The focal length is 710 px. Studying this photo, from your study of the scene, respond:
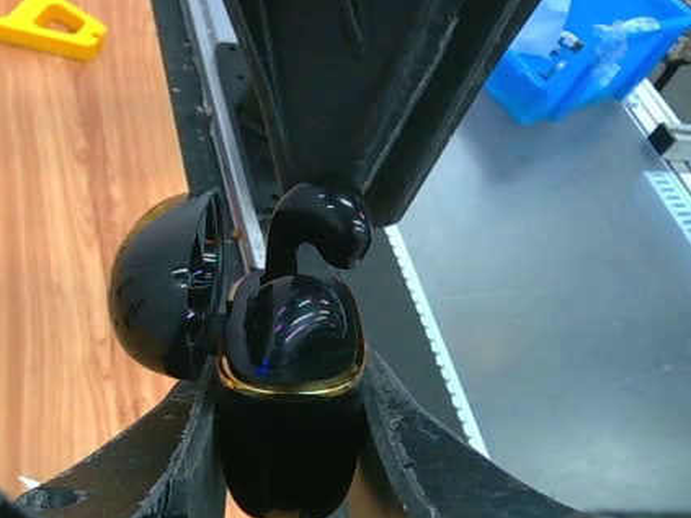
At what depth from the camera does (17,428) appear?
0.373 metres

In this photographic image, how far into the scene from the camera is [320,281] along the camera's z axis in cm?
11.0

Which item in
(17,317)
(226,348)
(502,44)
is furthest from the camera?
(17,317)

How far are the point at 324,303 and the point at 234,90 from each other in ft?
1.745

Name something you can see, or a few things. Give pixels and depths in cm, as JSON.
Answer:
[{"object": "black case", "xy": [288, 473], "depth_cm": 9.9}, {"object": "lid", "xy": [165, 286], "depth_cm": 9.3}]

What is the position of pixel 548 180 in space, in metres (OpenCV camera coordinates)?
(0.195, -0.075, 0.702)

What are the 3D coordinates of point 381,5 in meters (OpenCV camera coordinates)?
(0.006, -0.042, 0.118)

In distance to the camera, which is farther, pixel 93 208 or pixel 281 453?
pixel 93 208

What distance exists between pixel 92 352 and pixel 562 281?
0.393 m

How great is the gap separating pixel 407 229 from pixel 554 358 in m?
0.153

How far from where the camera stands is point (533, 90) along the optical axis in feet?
2.315

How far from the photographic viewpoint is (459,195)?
2.099 feet

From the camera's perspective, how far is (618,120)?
0.828m

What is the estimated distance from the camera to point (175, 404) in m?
0.108

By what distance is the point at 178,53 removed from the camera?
0.642m

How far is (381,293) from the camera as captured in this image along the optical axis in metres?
0.529

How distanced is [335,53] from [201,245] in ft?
0.145

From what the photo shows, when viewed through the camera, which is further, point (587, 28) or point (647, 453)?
point (587, 28)
